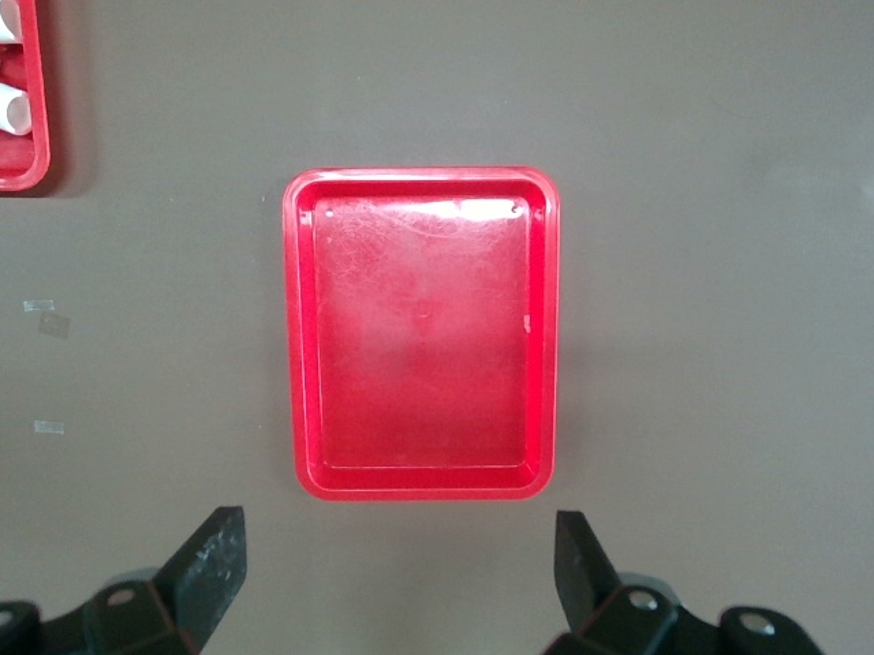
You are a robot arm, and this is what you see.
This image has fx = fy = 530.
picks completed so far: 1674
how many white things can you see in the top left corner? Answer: there are two white things there.
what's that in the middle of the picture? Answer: it's an empty red tray with rounded corners.
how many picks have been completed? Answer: 1674 picks
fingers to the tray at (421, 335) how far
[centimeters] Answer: 39.0 centimeters
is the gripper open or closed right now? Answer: it's open, with the two fingers wide apart.
